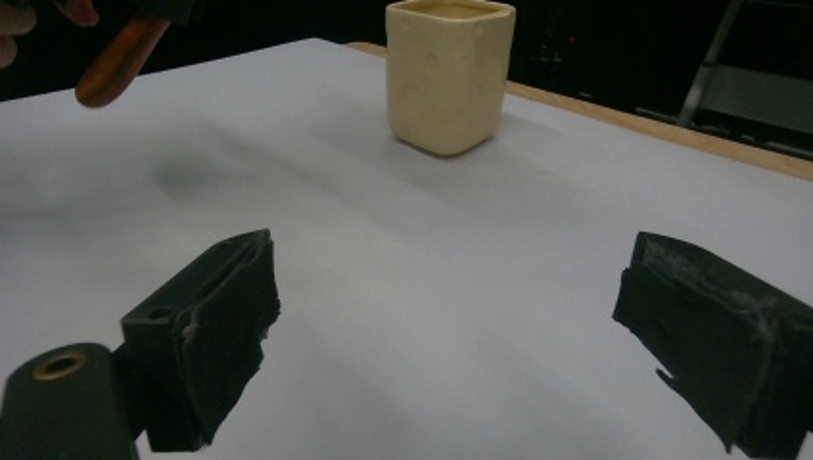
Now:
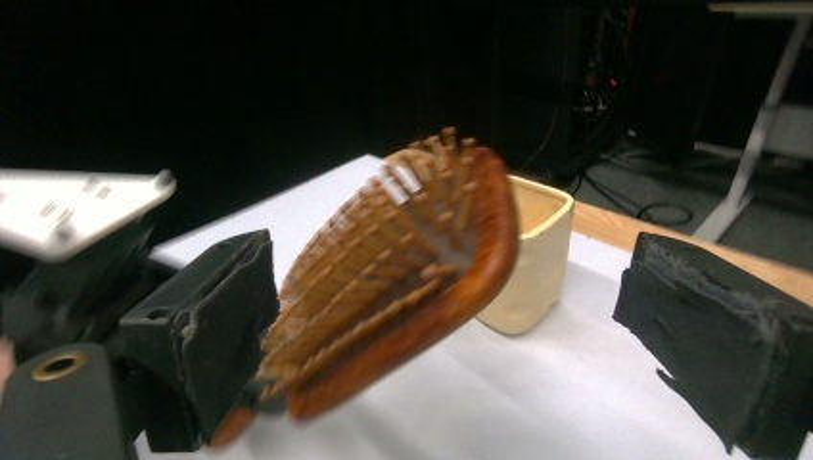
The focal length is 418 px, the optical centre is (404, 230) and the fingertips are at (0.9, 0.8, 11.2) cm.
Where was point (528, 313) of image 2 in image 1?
[463, 126]
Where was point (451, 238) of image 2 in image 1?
out of view
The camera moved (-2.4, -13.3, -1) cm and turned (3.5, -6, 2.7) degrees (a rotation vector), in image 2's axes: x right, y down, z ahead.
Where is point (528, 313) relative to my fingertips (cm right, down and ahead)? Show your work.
Same point in image 1: (463, 126)
Lens distortion: small
Without the rotation = (463, 126) rotated by (-3.5, 6, -2.7) degrees = (503, 147)
Disparity in y = 147 − 313 = -166 px
Pixels from centre = 147 − 230 = -83 px
Depth = (focal length × move down − pixels from centre × move ahead) ÷ disparity = (418 × (-13.3) − (-83) × (-1)) ÷ (-166) = (-5559.4 − 83) ÷ (-166) = -5642.4 ÷ (-166) = 34.0 cm
Right of the camera = (x − centre x) × depth ÷ focal length = (528 − 404) × 34.0 ÷ 418 = 10.1 cm
Down from the camera = (y − centre y) × depth ÷ focal length = (313 − 230) × 34.0 ÷ 418 = 6.8 cm
Offset = (right, down, depth) − fingertips = (10.1, 6.8, 34.0) − (0.9, 0.8, 11.2) = (9.2, 6.0, 22.8) cm
Between the fingers? no
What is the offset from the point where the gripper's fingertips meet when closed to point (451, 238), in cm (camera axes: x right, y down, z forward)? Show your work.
Same point in image 1: out of view, so can't triangulate
Depth ≈ 14.1 cm
Right of the camera = (x − centre x) × depth ÷ focal length = (451 − 404) × 14.1 ÷ 418 = 1.6 cm
Down from the camera = (y − centre y) × depth ÷ focal length = (238 − 230) × 14.1 ÷ 418 = 0.3 cm
Offset = (right, down, depth) − fingertips = (1.6, 0.3, 14.1) − (0.9, 0.8, 11.2) = (0.7, -0.5, 2.9) cm
Between the fingers? no
